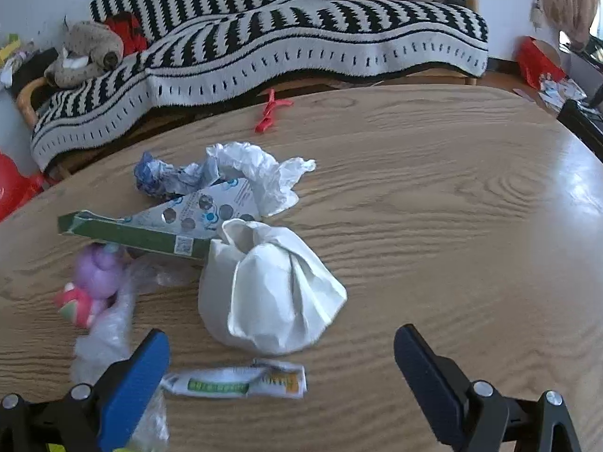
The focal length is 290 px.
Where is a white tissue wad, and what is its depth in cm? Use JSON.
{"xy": [267, 295], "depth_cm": 12.7}
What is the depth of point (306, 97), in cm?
31.5
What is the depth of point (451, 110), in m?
0.256
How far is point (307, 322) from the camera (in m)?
0.135
